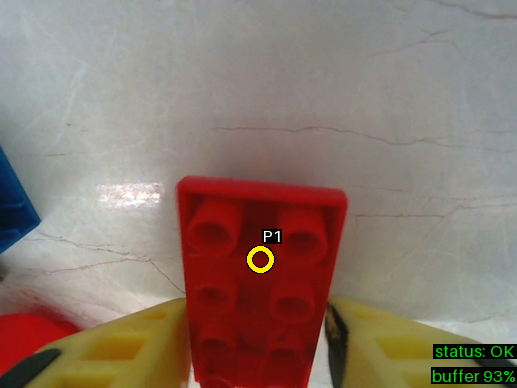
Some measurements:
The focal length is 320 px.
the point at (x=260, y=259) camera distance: 69 mm.
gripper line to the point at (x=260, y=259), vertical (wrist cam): 29 mm up.
